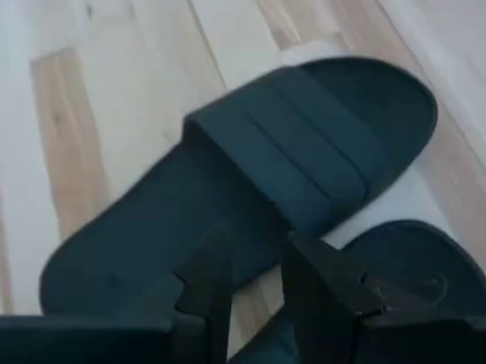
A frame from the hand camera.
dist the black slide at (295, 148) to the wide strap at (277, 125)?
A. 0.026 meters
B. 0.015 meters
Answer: B. 0.015 meters
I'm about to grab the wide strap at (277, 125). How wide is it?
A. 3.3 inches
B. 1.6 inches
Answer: A. 3.3 inches
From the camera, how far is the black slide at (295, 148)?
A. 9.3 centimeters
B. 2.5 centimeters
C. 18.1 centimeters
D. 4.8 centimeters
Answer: C. 18.1 centimeters
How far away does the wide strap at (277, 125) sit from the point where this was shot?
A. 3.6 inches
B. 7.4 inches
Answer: B. 7.4 inches
